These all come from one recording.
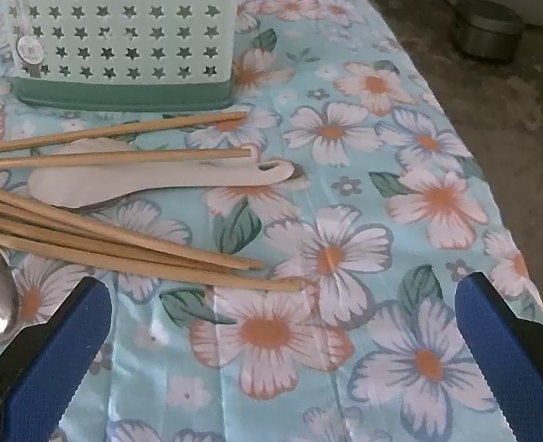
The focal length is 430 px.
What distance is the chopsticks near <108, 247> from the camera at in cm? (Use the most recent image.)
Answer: 18.4 centimeters
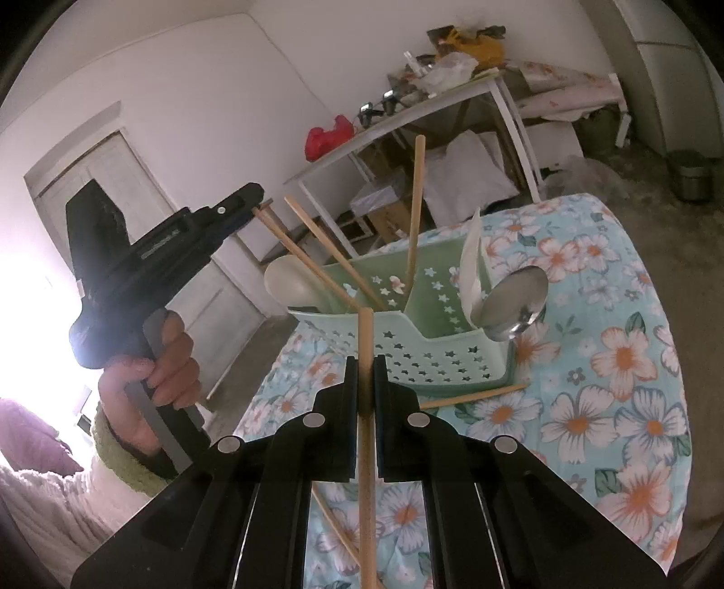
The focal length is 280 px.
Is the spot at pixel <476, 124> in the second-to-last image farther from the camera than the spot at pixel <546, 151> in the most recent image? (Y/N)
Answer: N
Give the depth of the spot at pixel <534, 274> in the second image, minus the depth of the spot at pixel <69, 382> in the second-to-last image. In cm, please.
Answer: 4.7 centimeters
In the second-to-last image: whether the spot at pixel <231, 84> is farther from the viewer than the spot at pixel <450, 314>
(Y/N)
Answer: Y
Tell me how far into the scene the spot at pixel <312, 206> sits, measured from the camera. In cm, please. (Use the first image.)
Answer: 21.0 centimeters
